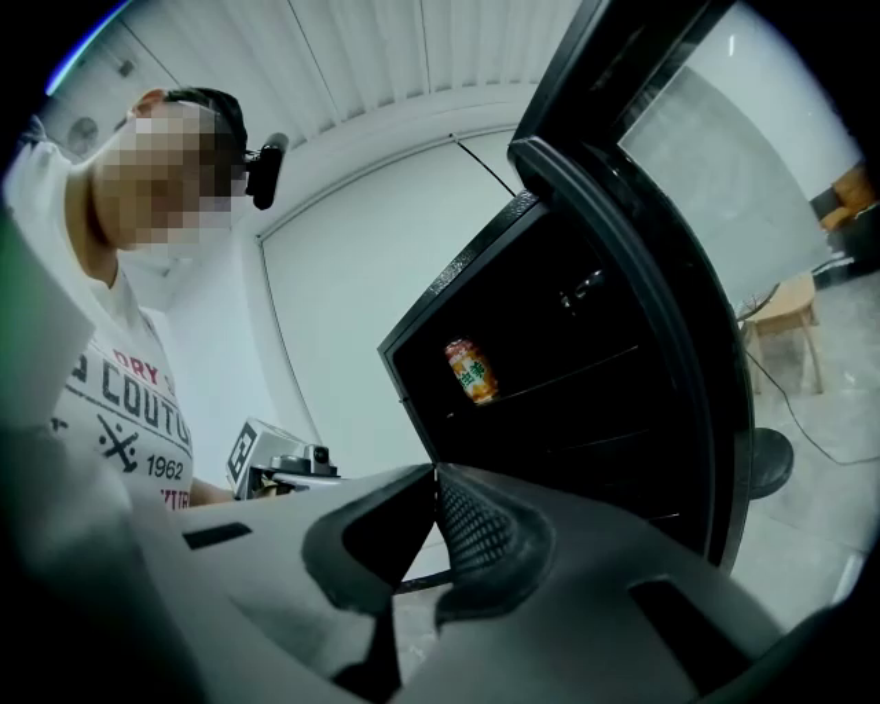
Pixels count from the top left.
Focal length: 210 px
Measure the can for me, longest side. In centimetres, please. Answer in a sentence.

It's 10.9 centimeters long.

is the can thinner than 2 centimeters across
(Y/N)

N.

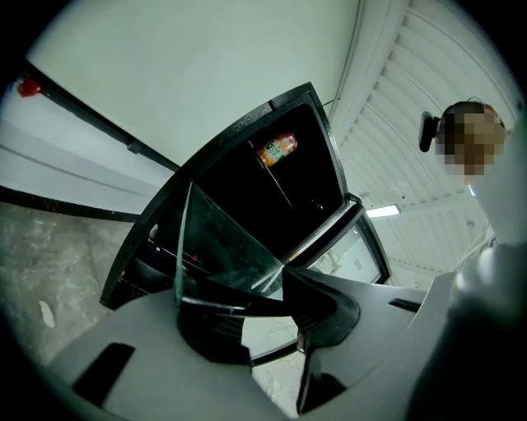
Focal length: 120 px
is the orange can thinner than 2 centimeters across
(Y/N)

N.

